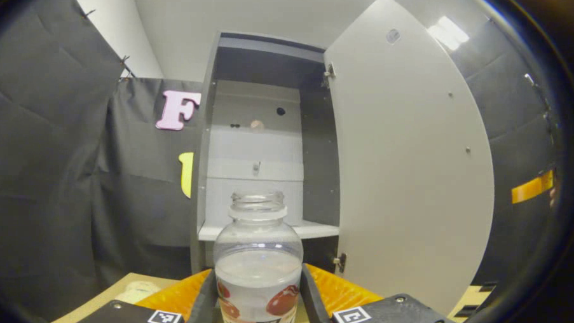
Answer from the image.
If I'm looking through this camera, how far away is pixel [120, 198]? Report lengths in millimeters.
415 millimeters
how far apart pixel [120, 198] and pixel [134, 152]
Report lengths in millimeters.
155 millimeters
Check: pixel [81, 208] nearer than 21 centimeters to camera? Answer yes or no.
no
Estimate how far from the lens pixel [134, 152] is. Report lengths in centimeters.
45.9 centimeters
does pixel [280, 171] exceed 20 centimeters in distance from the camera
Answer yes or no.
yes
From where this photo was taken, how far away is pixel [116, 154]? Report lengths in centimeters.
43.3 centimeters
